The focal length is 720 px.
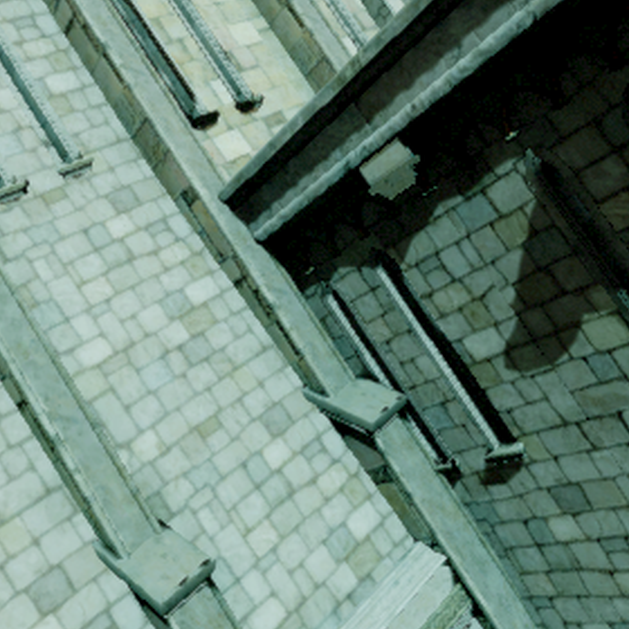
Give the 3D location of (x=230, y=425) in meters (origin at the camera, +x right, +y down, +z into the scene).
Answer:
(-1.01, 1.26, 8.19)

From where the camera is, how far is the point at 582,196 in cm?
662

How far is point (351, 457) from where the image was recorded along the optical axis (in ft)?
29.4

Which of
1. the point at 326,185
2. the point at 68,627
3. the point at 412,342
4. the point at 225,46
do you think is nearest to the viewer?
the point at 68,627

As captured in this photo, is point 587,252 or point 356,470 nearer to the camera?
point 587,252

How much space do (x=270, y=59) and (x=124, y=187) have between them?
12.7ft

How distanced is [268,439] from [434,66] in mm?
4343

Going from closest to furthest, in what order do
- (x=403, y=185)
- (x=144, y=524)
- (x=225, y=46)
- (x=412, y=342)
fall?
(x=144, y=524) → (x=403, y=185) → (x=412, y=342) → (x=225, y=46)

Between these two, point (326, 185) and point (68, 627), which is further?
point (326, 185)

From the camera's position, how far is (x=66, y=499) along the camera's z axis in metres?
6.80

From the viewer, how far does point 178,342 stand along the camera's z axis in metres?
8.24

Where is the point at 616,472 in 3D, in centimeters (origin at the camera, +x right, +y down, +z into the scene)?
(275, 148, 764)

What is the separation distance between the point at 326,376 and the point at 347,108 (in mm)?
3193

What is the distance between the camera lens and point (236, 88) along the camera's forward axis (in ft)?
35.0

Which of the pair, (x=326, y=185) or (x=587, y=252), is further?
(x=326, y=185)

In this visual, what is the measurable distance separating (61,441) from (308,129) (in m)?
4.08

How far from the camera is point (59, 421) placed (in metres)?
6.69

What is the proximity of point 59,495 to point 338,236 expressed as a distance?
4171 mm

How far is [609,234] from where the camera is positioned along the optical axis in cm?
664

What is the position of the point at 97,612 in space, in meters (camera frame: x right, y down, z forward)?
(-2.05, 2.78, 6.56)

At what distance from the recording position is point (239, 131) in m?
10.3

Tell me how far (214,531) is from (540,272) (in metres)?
4.09

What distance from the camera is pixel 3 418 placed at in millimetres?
6747
